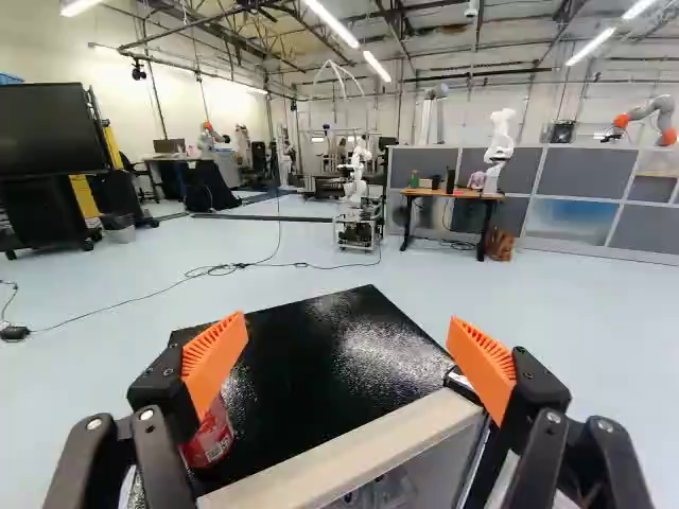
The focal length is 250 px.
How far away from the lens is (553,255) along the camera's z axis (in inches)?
119.53

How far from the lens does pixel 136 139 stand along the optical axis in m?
5.34

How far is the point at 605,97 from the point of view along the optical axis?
597.1cm

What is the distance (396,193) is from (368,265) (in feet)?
4.29

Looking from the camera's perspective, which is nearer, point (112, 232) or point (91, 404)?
point (91, 404)

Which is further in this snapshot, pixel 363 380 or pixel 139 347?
pixel 139 347

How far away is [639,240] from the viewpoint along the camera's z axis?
275.0 centimetres

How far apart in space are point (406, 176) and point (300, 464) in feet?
11.39

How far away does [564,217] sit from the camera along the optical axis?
293.9 centimetres

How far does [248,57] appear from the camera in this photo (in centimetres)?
704.7

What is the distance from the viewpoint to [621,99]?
19.253ft

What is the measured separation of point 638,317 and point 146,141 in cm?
824.1

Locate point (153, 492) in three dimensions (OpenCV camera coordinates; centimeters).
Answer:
(-6.1, 7.1, 7.6)

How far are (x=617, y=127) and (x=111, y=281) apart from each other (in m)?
5.62

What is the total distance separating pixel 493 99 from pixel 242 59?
22.859 feet

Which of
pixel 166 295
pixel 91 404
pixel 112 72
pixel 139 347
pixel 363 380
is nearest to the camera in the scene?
pixel 363 380

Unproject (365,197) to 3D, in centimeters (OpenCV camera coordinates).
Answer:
(17.5, -79.6, 296.7)

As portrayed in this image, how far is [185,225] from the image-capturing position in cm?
416.5

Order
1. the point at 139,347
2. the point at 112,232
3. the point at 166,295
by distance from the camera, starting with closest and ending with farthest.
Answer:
1. the point at 139,347
2. the point at 166,295
3. the point at 112,232

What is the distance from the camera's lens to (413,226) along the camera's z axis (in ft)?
11.77

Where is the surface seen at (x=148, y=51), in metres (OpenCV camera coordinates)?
(-4.100, -4.343, 4.933)

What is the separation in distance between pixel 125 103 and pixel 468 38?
806.4cm
